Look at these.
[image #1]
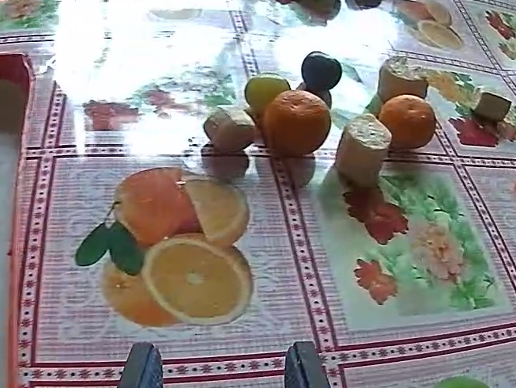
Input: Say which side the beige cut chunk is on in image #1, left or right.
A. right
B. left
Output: A
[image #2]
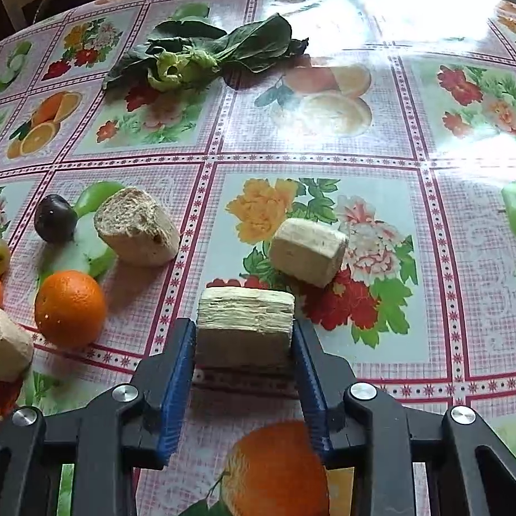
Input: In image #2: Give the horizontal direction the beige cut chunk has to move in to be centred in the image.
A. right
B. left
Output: A
